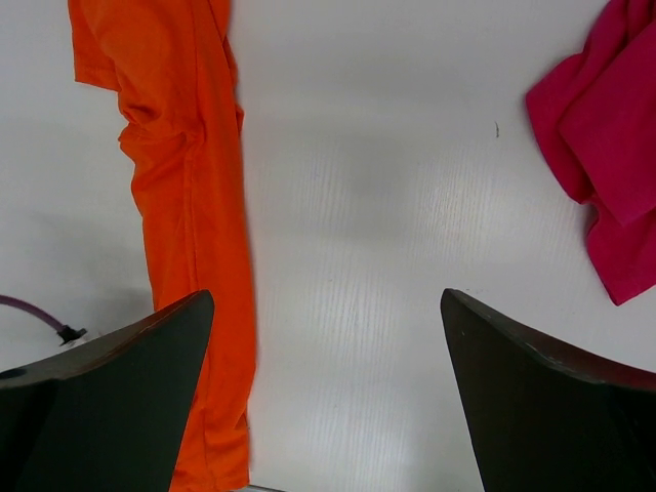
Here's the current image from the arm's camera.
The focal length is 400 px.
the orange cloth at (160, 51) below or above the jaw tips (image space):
Above
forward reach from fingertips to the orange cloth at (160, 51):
0.26 metres
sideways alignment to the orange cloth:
Left 0.14 metres
